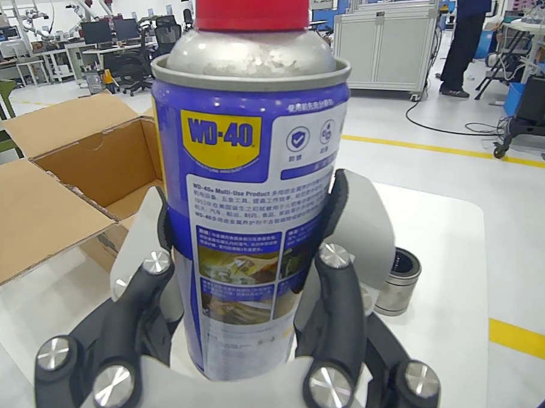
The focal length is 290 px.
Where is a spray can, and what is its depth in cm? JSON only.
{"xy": [246, 222], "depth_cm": 9.1}
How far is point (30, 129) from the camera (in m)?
0.523
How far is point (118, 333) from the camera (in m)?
0.070
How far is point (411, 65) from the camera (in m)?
2.991
